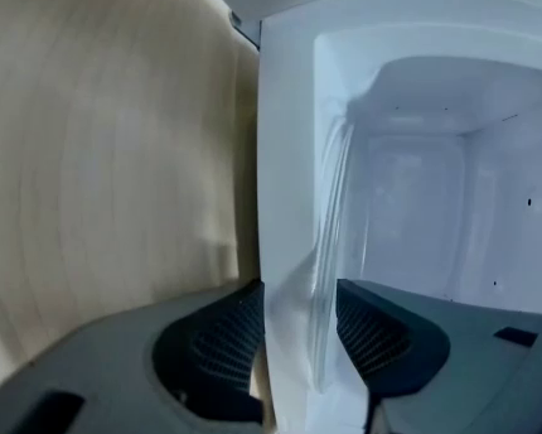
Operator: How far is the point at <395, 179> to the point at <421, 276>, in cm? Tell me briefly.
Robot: The Euclidean distance from the point at <395, 179> to the point at <421, 276> measures 14.9 cm.
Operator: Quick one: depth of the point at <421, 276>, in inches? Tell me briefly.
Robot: The point at <421, 276> appears at a camera distance of 8.7 in.
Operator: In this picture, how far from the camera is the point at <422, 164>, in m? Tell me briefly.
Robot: Looking through the camera, the point at <422, 164> is about 0.188 m away.
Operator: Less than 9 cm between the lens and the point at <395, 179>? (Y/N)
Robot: N
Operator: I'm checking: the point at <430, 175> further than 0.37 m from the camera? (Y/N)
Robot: N
